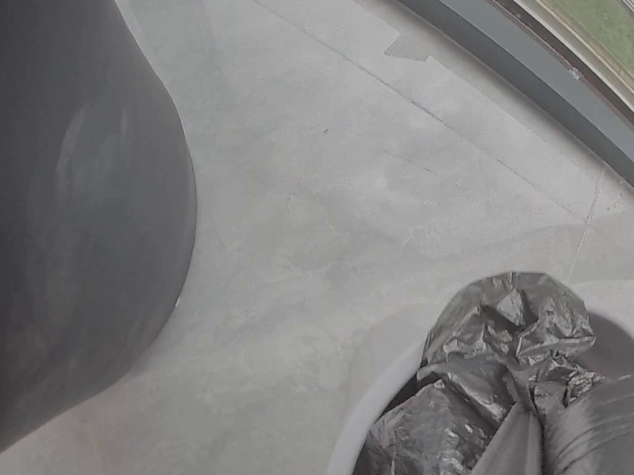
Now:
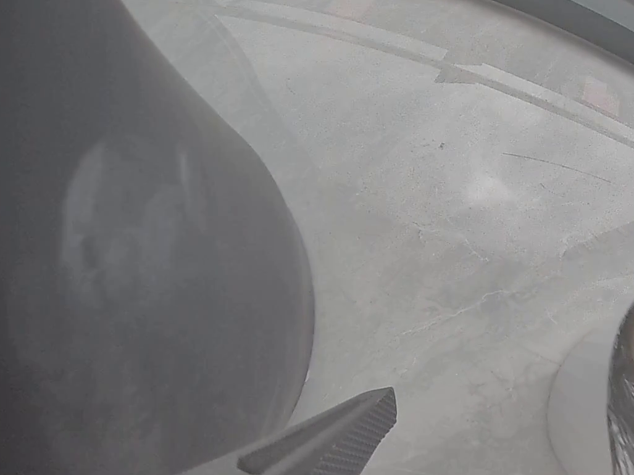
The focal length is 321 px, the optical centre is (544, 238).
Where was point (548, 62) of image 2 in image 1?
[442, 76]
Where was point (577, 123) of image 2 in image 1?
[451, 134]
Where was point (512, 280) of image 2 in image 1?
[357, 255]
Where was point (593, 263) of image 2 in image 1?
[432, 255]
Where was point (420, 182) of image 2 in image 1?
[300, 158]
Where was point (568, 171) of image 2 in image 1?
[429, 173]
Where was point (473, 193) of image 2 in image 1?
[341, 176]
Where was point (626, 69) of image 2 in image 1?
[514, 96]
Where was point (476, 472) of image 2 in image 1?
[300, 414]
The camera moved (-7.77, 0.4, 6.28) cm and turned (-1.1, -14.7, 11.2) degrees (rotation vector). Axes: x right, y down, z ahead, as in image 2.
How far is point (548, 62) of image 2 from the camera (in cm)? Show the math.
Match in image 1: (442, 76)
Lens distortion: too large to triangulate
Depth by eye ≈ 34.7 cm
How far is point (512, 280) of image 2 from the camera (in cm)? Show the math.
Match in image 1: (357, 255)
Lens distortion: too large to triangulate
Depth by eye ≈ 29.1 cm
